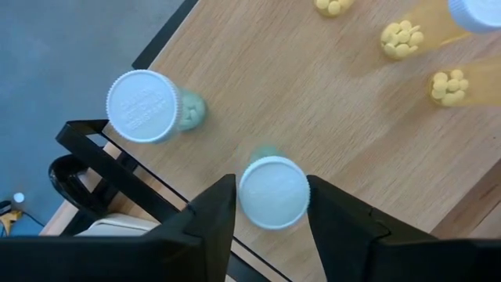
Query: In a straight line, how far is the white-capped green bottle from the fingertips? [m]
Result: It's 0.019 meters.
